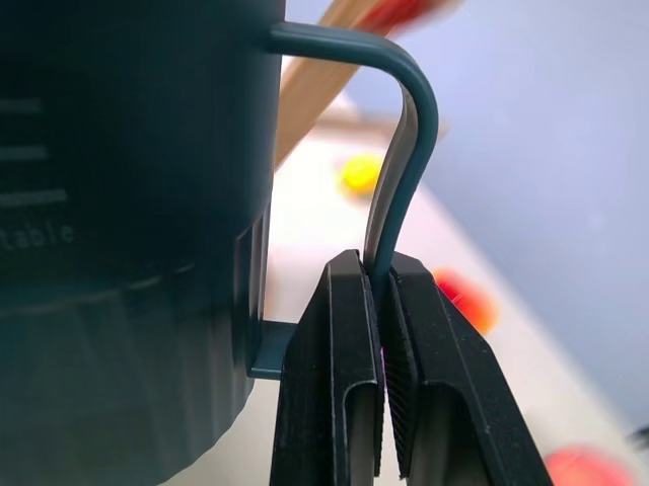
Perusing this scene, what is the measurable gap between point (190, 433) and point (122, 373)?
0.03m

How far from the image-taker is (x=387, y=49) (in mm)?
62

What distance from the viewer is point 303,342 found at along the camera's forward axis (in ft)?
0.22

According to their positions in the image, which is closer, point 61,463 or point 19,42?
point 19,42

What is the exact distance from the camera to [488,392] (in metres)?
0.06

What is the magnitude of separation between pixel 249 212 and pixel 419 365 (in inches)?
1.47

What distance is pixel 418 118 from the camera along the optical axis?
0.06m

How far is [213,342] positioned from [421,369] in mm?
40

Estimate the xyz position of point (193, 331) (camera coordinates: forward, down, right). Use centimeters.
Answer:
(7.3, 1.6, -2.3)

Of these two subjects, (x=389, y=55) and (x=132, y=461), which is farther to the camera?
(x=132, y=461)

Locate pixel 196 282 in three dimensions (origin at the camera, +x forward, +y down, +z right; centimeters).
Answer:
(6.7, 0.7, -2.1)

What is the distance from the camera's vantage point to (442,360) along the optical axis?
0.06 meters

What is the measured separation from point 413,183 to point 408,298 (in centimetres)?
2.1

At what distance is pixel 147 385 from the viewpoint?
2.95 inches

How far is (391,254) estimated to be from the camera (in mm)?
78

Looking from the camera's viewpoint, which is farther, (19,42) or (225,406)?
(225,406)

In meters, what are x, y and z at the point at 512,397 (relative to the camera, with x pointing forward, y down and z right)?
(0.060, 0.024, 0.029)

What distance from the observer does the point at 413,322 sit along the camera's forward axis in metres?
0.07

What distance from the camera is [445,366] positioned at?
0.199 feet
